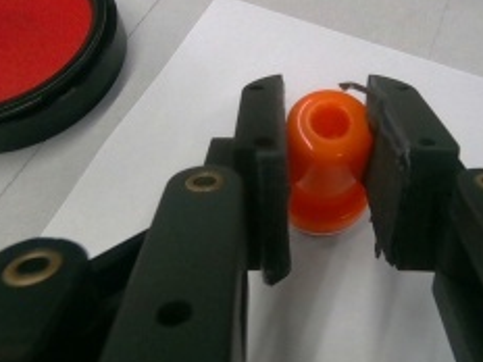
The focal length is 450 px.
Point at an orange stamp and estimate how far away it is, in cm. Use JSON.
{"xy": [329, 161], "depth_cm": 9.5}
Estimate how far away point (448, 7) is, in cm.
15.4
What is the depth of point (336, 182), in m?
0.099
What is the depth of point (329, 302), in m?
0.104
